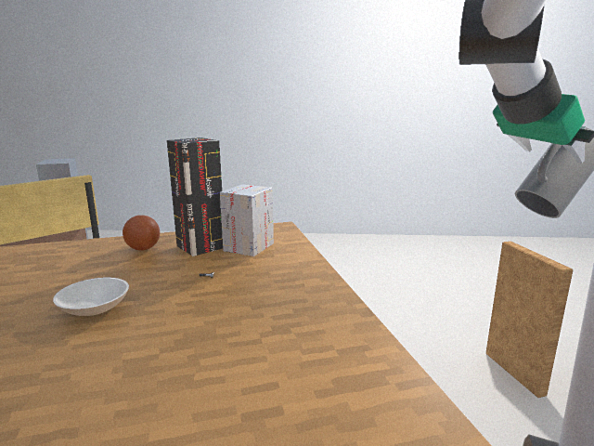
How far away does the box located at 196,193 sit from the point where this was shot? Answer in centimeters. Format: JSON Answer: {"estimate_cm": 74.6}
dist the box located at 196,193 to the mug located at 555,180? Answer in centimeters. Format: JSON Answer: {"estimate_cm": 55.3}
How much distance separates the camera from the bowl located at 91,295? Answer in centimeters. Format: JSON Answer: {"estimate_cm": 61.3}
